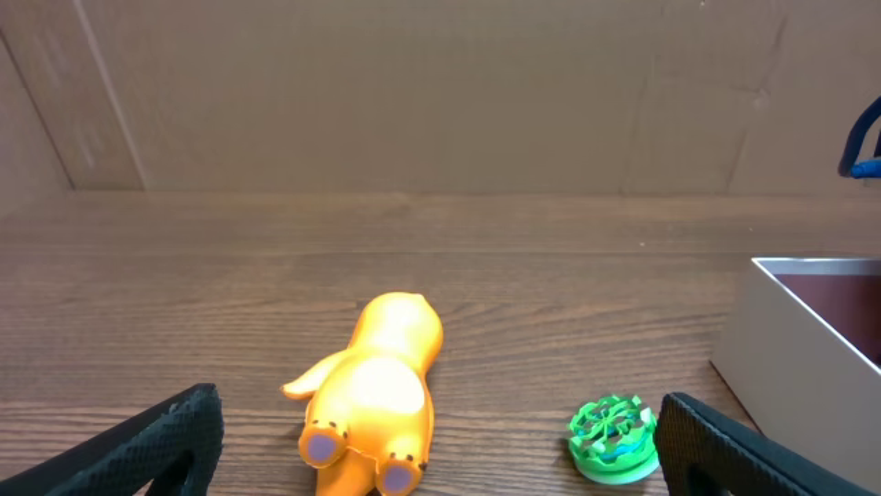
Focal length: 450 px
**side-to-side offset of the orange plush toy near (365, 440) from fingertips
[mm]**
36 to the left

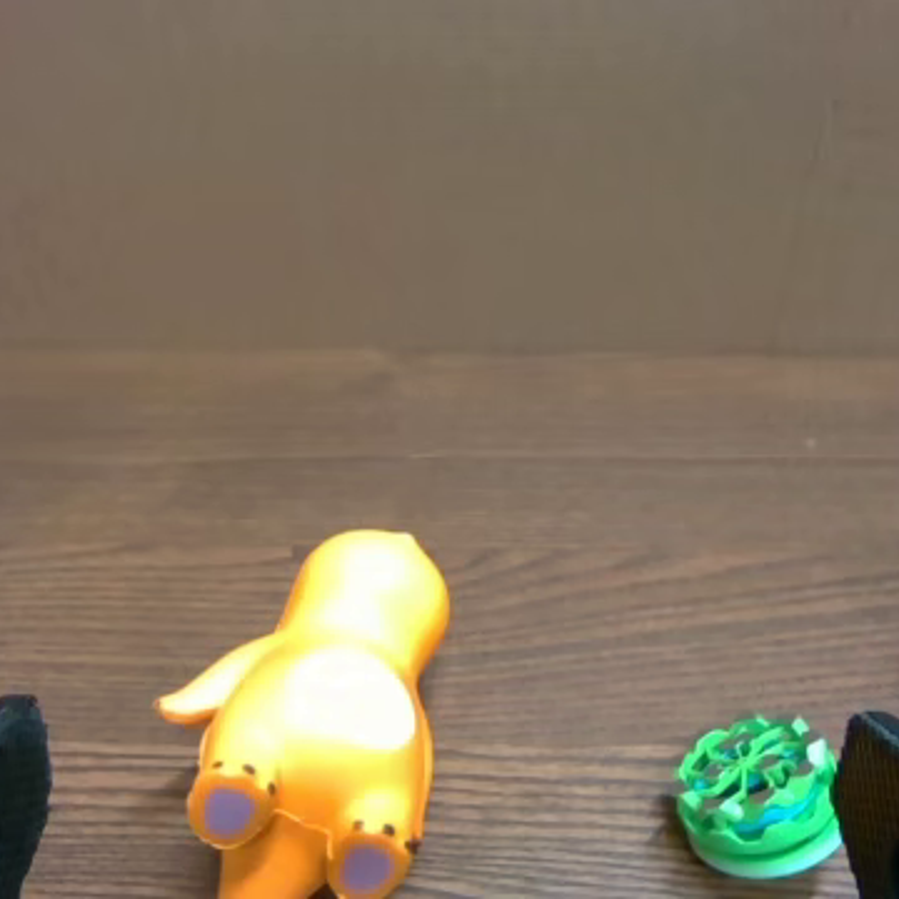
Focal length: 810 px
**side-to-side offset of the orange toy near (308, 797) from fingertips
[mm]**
37 to the left

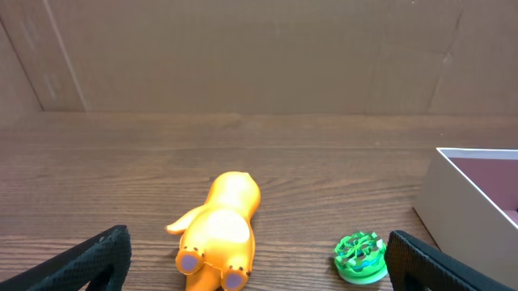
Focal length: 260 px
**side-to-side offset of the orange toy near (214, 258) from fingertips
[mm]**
37 to the left

